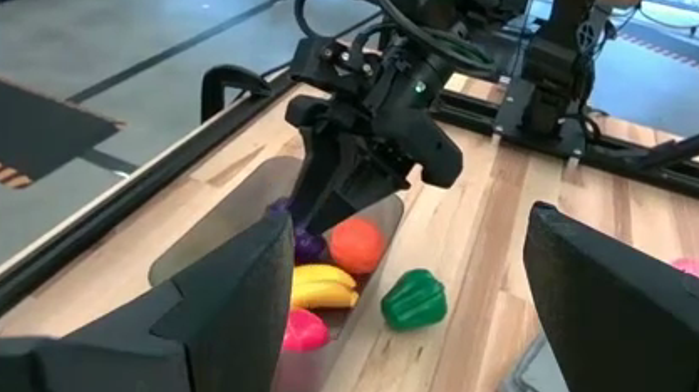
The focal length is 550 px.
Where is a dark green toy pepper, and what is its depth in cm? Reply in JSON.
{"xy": [414, 300], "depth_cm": 44.7}
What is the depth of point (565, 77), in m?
0.695
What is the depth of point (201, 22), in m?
3.301
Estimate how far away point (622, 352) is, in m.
0.073
